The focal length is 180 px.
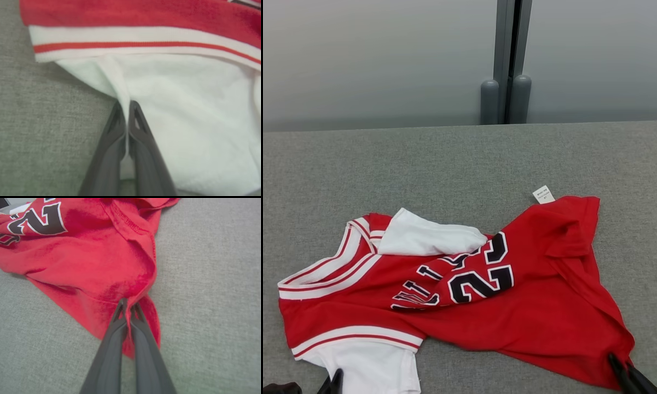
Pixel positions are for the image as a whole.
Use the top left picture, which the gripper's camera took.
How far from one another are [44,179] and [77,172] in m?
0.014

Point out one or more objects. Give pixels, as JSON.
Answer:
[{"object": "striped cuff band", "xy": [153, 43]}]

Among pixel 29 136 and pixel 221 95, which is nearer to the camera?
pixel 29 136

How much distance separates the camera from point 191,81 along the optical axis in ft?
0.363

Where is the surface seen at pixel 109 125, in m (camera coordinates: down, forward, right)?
(0.013, 0.084, -0.010)

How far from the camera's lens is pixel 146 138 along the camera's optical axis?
7.7 centimetres

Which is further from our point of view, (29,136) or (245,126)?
(245,126)

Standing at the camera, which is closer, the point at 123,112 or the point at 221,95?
the point at 123,112

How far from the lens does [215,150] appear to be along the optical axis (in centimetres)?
9.9

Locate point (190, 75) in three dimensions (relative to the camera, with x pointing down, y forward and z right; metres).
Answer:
(-0.014, 0.111, 0.037)

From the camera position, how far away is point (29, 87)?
0.311ft

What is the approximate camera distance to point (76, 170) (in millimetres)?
85

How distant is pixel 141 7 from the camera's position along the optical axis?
11.1cm

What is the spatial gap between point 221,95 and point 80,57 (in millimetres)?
88

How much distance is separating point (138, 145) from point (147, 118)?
0.026 meters

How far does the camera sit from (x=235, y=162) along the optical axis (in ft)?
0.323

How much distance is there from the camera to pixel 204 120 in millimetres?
104

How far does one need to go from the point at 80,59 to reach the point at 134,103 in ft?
0.125
